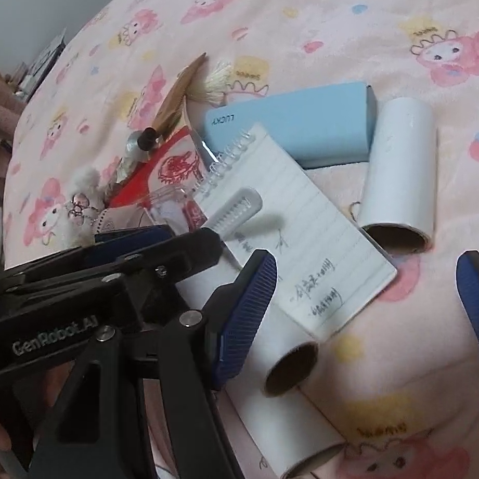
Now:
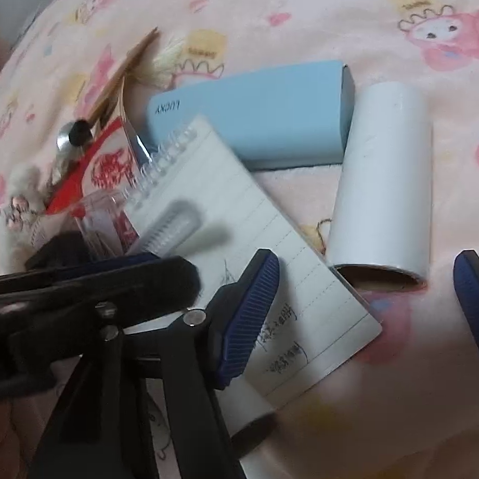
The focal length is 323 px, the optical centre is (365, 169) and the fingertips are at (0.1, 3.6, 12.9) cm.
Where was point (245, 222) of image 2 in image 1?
[298, 199]
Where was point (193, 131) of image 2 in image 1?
[252, 135]
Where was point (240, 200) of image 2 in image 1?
[290, 184]
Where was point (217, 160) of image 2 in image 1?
[272, 157]
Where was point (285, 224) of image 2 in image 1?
[328, 199]
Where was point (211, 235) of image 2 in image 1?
[268, 214]
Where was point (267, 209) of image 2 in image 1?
[314, 189]
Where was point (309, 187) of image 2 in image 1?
[342, 178]
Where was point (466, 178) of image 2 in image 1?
[462, 166]
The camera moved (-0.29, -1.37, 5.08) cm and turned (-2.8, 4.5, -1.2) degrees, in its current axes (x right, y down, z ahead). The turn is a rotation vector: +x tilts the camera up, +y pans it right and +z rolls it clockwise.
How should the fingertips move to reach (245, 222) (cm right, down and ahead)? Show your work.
In image 1: (298, 199)
Lens distortion: small
Without the rotation = (298, 199) rotated by (2.8, -4.5, 1.2) degrees = (271, 182)
Shift in y = 182 - 222 = -40 px
Pixels from centre = 182 - 169 = 13 px
Depth = (focal length * move down - pixels from centre * move ahead) / shift = (323 * (-1.37) - 13 * 5.08) / (-40) = (-442.51 - 66.04) / (-40) = -508.55 / (-40) = 12.7 cm
Right of the camera ~ -5.0 cm
Down from the camera ~ 2.2 cm
From the fingertips = (right, down, depth) - fingertips = (-5.0, 2.2, 12.7) - (0.1, 3.6, 12.9) = (-5.1, -1.4, -0.2) cm
Between the fingers? no
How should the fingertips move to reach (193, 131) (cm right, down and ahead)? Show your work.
In image 1: (252, 135)
Lens distortion: too large to triangulate
Estimated depth ~ 13.5 cm
Right of the camera ~ -8.1 cm
Down from the camera ~ -1.8 cm
From the fingertips = (right, down, depth) - fingertips = (-8.1, -1.8, 13.5) - (0.1, 3.6, 12.9) = (-8.2, -5.4, 0.6) cm
Between the fingers? no
